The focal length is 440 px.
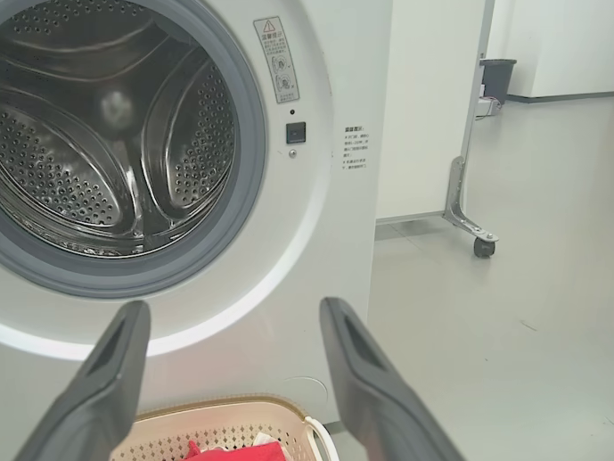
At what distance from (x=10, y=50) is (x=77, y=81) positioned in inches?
2.74

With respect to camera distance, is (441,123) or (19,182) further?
(441,123)

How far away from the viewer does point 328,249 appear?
1.765 ft

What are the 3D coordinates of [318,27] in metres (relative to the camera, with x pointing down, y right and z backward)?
(-0.193, 0.009, -0.436)

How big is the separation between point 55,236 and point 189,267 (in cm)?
15.5

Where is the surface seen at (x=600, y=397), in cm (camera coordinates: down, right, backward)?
(28.5, 49.5, -79.8)

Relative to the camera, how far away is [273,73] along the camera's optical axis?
44.9cm

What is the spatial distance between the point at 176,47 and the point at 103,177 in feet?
0.545

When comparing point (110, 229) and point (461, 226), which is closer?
point (110, 229)

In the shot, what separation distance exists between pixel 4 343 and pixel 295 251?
13.96 inches

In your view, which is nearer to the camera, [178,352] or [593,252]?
[178,352]

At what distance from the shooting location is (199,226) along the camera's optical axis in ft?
1.593

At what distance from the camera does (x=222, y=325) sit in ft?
1.740

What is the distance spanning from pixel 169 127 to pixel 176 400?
361 millimetres

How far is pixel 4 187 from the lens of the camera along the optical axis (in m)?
0.442

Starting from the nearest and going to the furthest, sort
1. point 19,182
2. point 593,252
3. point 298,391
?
point 19,182
point 298,391
point 593,252

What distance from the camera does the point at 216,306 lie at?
518mm

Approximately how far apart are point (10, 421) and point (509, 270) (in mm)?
1140

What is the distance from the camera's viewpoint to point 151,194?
1.630 feet

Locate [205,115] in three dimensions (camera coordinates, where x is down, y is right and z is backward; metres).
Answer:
(-0.126, -0.112, -0.477)

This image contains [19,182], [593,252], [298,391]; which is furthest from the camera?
[593,252]

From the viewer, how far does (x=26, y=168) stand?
1.490 feet

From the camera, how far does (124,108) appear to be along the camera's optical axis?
1.533 feet
